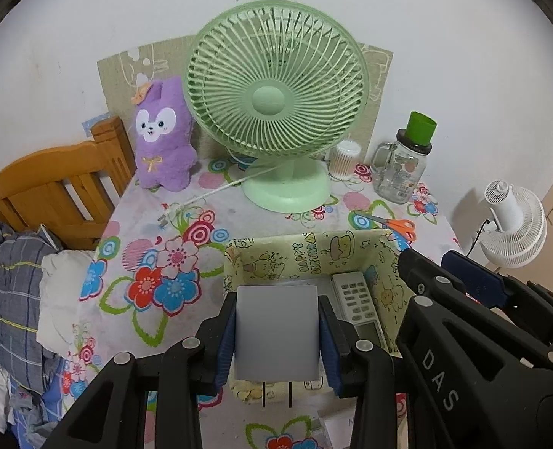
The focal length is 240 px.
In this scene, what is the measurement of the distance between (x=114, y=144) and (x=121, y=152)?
0.084ft

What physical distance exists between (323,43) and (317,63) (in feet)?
0.078

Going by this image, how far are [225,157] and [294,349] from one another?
482mm

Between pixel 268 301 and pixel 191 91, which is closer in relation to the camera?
pixel 268 301

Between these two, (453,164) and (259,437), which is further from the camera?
(453,164)

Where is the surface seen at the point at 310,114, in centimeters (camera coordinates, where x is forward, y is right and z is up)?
(22.9, 3.6, 11.8)

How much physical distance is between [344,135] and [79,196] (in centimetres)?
70.0

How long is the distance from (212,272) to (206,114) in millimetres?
214

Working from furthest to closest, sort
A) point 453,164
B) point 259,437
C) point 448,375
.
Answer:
1. point 453,164
2. point 259,437
3. point 448,375

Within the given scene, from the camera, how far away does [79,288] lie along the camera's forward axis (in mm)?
331

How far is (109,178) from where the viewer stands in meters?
0.504

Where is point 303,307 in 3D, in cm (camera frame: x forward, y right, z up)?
(10.0, 1.2, -3.7)

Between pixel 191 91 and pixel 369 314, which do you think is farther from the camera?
pixel 369 314

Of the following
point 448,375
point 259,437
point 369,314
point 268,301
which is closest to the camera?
point 448,375

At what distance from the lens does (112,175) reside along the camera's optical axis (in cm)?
46.0

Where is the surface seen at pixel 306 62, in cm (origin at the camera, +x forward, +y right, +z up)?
(18.3, 2.8, 15.4)

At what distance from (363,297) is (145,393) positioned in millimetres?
271

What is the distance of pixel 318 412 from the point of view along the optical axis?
0.662 ft

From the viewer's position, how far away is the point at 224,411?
19.9 centimetres

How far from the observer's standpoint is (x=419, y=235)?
38.6cm

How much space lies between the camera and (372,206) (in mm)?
427

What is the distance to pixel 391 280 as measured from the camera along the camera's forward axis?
9.68 inches

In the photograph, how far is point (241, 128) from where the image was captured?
0.849 ft
